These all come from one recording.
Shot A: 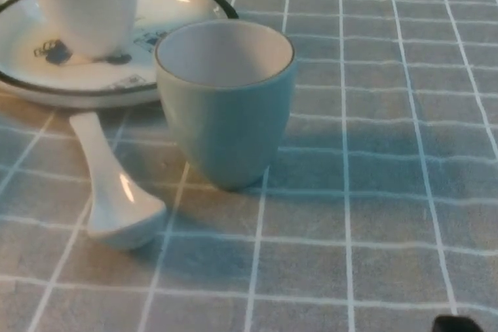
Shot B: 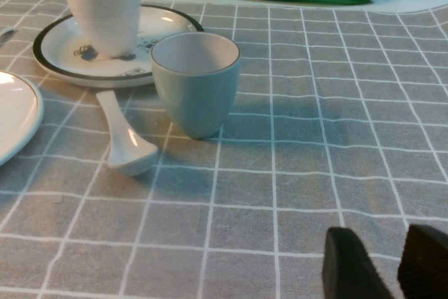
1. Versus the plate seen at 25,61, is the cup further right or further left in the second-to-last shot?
right
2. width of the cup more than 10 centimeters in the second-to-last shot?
no
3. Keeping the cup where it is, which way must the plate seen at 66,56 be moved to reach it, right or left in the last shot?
right
